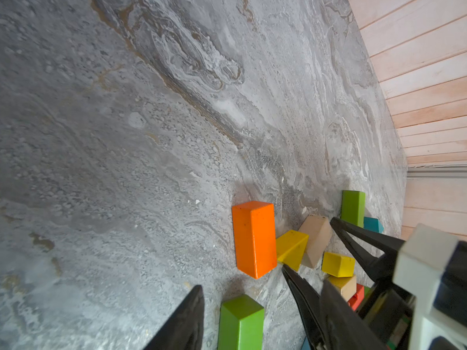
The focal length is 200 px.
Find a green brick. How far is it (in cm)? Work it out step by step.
Position in the image: (242, 321)
Endpoints: (219, 321), (263, 323)
Size in pixels = sqrt((263 - 219)**2 + (323 - 321)**2) = 44 px
Actual size ~ 3.9 cm
Depth = focal length * actual size / size in pixels = 200 * 3.9 / 44 = 17.7 cm
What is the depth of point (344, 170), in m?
0.354
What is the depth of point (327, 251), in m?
0.318
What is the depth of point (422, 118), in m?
0.548
